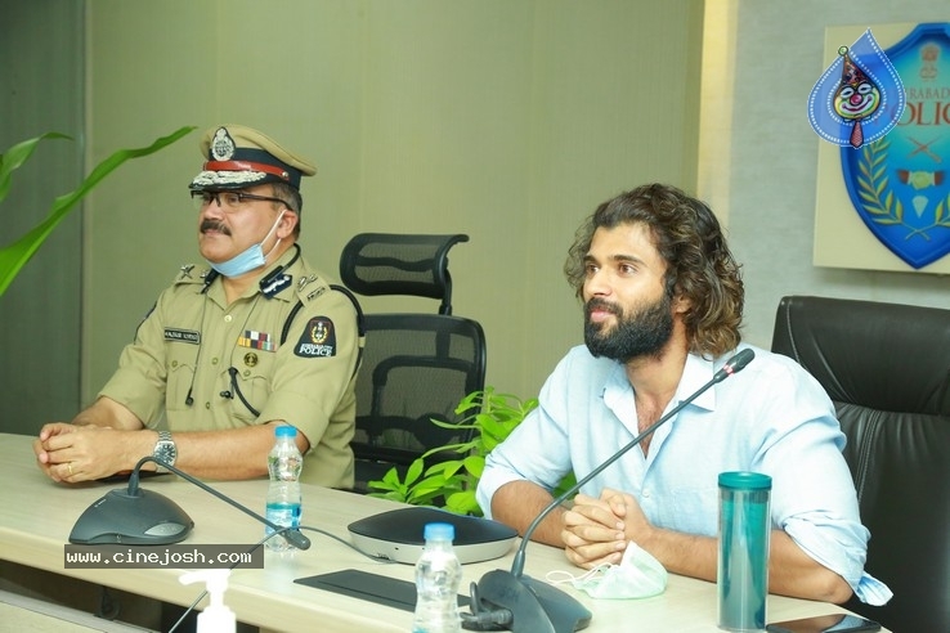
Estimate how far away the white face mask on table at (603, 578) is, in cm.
312.1
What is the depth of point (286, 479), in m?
3.534
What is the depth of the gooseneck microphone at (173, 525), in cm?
334.1
